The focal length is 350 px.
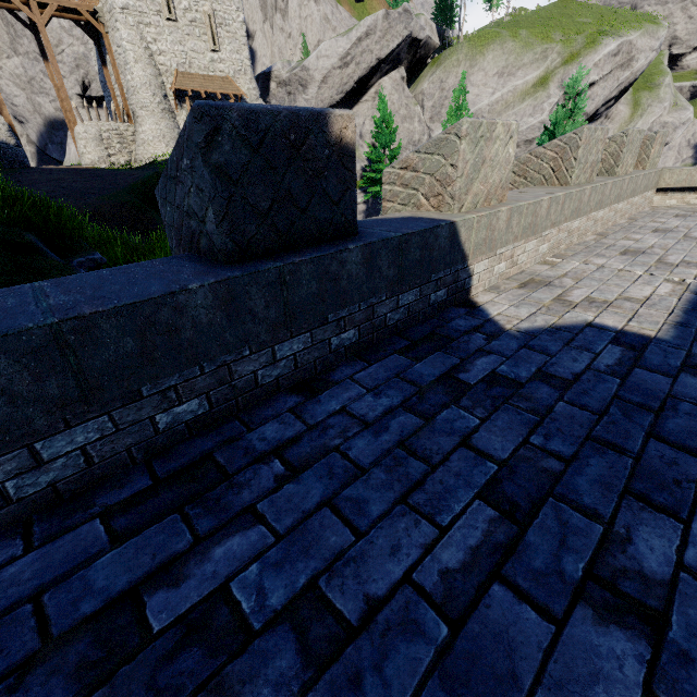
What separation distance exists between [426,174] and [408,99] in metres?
44.4

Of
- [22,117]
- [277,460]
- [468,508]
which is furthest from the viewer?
[22,117]

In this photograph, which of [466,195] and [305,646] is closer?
[305,646]

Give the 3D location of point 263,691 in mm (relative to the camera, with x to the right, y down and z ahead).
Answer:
(-318, 1275, 1297)

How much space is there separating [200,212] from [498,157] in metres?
3.89

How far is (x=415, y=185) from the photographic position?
4.54 m

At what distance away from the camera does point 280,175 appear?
2.58m

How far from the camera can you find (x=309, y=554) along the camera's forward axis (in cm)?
172

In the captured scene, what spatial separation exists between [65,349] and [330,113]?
95.1 inches

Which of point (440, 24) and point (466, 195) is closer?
point (466, 195)

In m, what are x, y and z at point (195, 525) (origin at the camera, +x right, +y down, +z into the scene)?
(-0.82, 0.95, 1.88)

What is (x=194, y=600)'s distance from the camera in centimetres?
157

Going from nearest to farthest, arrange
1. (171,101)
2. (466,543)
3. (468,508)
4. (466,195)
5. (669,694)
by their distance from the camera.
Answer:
(669,694), (466,543), (468,508), (466,195), (171,101)

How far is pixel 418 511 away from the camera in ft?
6.35

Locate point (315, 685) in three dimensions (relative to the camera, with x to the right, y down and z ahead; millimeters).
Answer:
(-124, 1255, 1298)

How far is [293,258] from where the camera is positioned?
264 cm

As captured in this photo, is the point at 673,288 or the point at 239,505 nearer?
the point at 239,505

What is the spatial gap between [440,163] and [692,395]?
3366 millimetres

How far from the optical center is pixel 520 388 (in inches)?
114

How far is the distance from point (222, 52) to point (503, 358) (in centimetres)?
3684

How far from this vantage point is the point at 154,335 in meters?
2.08

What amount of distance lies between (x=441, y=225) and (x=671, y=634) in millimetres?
3364

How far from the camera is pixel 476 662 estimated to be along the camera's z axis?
1335 mm
